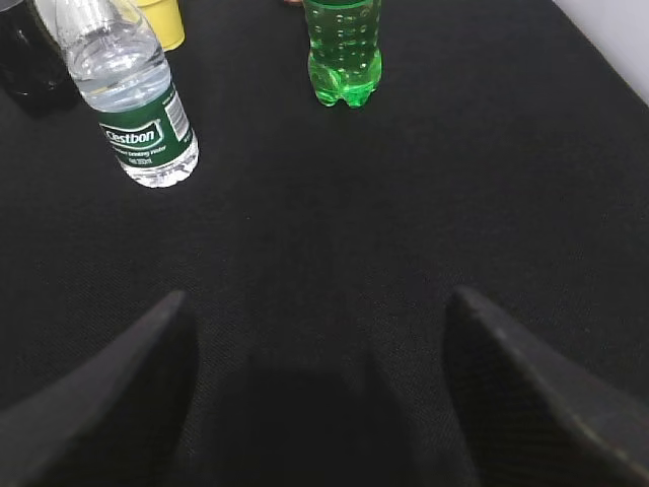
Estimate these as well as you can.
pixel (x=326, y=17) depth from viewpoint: 35.5 centimeters
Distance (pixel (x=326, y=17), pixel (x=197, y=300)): 21.5 centimeters
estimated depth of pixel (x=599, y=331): 28.9 centimeters
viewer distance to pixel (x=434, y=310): 30.2 centimeters
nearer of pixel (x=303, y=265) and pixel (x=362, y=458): pixel (x=362, y=458)
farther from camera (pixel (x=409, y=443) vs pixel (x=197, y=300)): pixel (x=197, y=300)
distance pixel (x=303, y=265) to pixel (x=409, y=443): 12.4 centimeters
